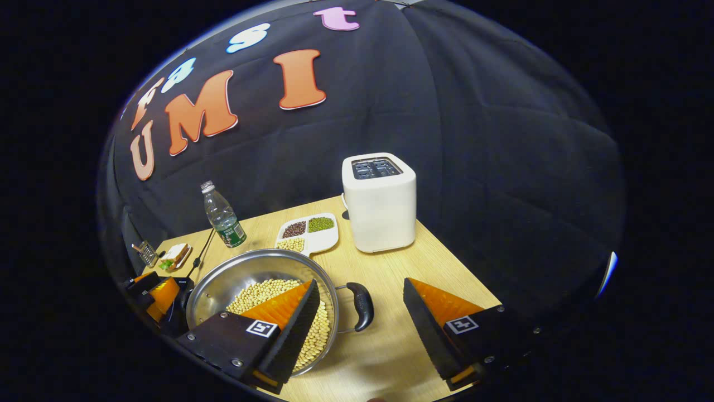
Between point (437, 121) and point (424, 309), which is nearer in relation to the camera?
point (424, 309)

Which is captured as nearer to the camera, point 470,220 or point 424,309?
point 424,309

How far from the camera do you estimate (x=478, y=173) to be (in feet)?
1.727

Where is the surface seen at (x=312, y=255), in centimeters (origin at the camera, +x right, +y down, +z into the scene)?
(-8.9, 11.4, 33.9)

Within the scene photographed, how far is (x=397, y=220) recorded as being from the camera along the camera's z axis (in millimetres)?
277

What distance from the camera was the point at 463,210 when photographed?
2.097 ft

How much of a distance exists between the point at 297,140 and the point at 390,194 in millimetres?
473

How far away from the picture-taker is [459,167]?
0.597m

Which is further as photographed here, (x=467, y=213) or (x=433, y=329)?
(x=467, y=213)

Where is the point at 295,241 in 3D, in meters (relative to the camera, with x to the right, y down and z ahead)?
(-0.131, 0.087, 0.362)

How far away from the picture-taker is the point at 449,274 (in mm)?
233

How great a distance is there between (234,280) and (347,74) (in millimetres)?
768

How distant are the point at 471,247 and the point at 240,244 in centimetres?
81.4

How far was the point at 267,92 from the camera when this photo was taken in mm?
439

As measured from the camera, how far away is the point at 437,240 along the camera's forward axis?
31.1cm

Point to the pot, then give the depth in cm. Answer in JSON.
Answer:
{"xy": [223, 274], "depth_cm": 23.1}

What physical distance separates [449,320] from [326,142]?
64.9 cm

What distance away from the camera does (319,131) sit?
1.892ft
